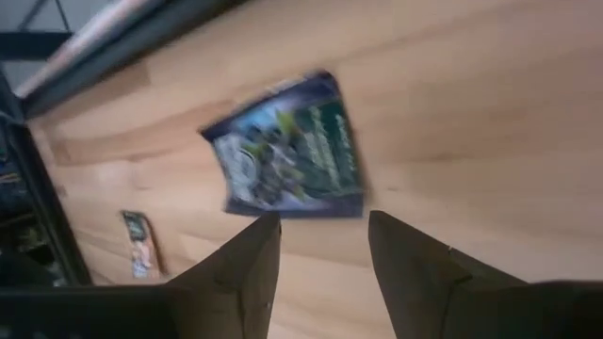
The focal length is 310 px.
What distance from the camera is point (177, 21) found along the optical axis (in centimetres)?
14.8

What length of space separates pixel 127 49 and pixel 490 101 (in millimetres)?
187

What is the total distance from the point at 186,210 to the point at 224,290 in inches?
7.67

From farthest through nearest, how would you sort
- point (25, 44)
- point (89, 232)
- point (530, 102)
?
1. point (89, 232)
2. point (25, 44)
3. point (530, 102)

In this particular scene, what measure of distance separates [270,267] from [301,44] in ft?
0.308

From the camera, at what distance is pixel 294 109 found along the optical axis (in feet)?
0.454

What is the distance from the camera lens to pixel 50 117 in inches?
14.13

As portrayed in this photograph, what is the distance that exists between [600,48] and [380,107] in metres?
0.062

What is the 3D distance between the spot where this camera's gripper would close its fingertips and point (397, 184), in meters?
0.036

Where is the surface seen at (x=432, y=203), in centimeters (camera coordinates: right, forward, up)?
(5.2, 11.8, -1.2)

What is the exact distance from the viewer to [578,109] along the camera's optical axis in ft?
0.279

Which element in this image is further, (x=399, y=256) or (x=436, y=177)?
(x=436, y=177)

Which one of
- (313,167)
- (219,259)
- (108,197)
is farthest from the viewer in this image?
(108,197)

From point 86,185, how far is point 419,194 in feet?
1.251

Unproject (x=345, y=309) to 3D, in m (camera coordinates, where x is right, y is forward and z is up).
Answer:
(0.025, 0.164, -0.074)

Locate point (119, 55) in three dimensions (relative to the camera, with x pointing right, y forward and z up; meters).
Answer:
(-0.110, 0.185, 0.071)

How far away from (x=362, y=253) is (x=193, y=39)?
146 millimetres

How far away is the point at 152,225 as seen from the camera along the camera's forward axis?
0.279 meters

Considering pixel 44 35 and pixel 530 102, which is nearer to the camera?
pixel 530 102

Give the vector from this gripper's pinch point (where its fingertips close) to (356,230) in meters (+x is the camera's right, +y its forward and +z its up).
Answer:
(0.017, 0.034, -0.009)

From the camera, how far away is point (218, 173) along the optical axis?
19.5 cm

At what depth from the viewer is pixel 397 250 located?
0.084m

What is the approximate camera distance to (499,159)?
10.0 centimetres

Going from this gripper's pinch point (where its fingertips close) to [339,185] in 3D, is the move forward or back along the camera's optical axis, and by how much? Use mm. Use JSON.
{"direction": "forward", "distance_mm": 25}

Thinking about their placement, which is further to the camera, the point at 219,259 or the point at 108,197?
the point at 108,197

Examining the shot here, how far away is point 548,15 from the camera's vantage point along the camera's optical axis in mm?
83

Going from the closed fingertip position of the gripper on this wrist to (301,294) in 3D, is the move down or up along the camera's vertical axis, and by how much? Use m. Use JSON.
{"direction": "down", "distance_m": 0.055}
